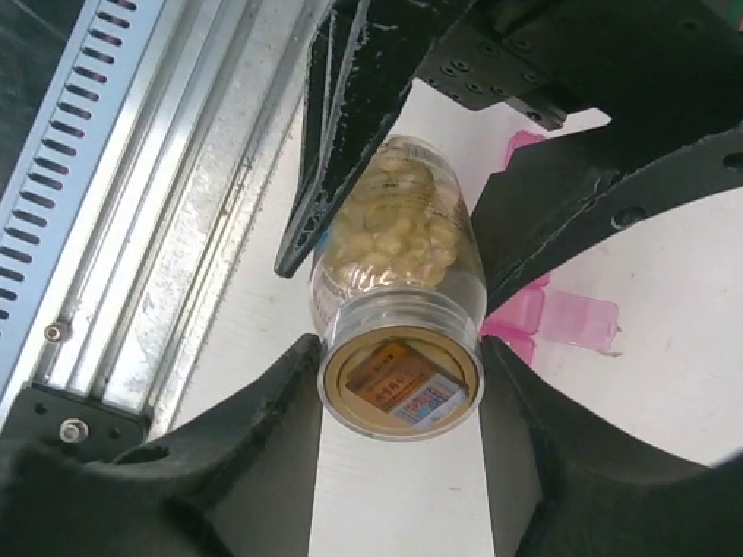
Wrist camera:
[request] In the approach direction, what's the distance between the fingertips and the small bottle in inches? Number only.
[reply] 0.3
